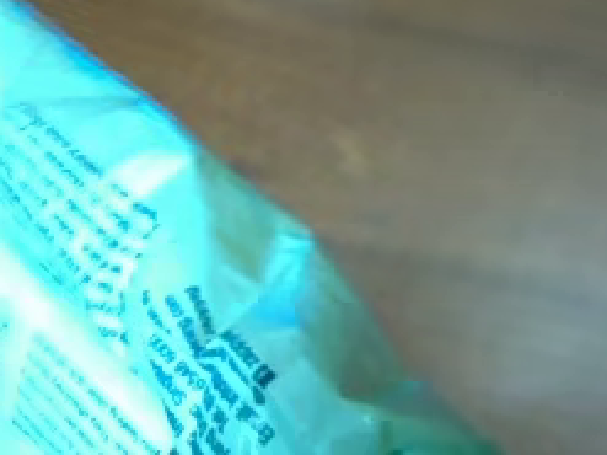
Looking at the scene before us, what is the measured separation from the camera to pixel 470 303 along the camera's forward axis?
34.3 cm

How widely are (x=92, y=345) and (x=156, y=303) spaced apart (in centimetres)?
1.4

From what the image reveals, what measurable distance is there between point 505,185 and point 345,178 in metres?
0.07

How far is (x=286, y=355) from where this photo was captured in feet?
0.27

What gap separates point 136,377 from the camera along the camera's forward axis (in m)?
0.09

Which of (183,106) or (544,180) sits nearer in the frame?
(544,180)

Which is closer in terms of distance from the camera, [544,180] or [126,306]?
[126,306]

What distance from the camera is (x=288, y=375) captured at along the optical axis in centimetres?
7.9

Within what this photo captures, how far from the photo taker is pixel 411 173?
14.25 inches

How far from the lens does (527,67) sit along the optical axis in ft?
1.18

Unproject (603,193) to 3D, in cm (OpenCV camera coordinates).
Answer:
(12.4, -1.5, 34.0)

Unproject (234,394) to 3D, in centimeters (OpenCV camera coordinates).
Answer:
(-0.7, 1.6, 7.9)

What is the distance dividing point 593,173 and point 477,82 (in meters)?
0.06

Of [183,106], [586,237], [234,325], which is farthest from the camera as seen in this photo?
[183,106]

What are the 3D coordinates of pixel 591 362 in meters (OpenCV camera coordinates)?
(0.113, 0.053, 0.326)

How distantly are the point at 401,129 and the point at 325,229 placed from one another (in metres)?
0.06

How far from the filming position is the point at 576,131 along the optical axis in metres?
0.35

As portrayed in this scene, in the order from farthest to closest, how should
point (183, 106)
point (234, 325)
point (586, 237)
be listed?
point (183, 106) → point (586, 237) → point (234, 325)

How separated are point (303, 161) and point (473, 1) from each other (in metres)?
0.11

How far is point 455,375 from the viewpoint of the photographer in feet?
1.11

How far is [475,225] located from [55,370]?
269 mm

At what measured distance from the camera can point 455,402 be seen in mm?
335
